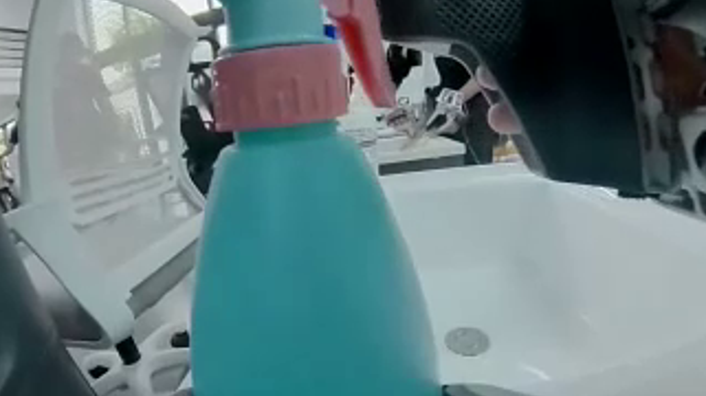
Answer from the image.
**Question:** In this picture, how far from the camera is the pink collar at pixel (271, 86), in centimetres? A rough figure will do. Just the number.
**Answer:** 8

